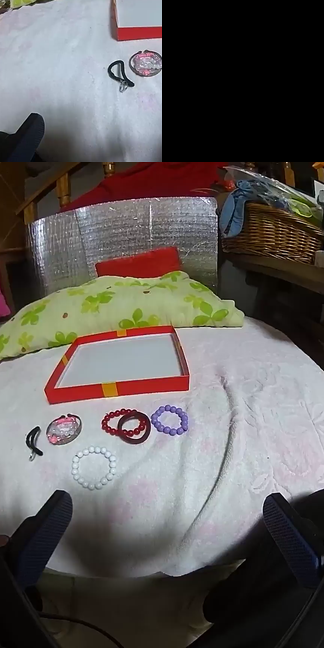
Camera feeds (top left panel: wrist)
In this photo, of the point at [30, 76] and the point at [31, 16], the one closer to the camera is the point at [30, 76].
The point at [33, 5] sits 25 inches from the camera.
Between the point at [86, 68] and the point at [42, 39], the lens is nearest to the point at [86, 68].
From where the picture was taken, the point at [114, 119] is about 11 inches away.
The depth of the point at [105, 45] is 15 inches.
